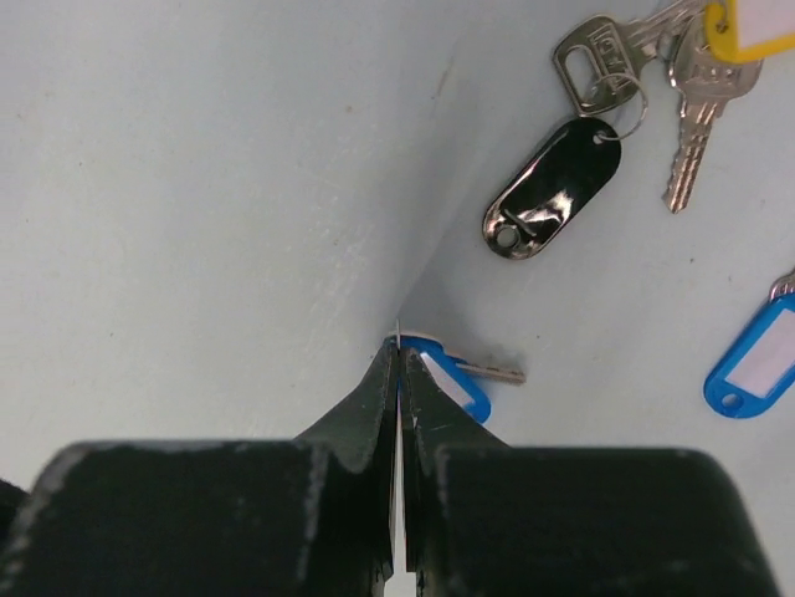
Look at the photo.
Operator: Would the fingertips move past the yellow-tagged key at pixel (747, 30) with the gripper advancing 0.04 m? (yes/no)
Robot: No.
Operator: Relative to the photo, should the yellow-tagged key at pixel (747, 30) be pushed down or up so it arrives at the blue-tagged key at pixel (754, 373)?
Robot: down
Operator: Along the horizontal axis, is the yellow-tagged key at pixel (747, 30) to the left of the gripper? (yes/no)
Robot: No.
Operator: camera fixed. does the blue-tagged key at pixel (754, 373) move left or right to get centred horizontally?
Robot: left
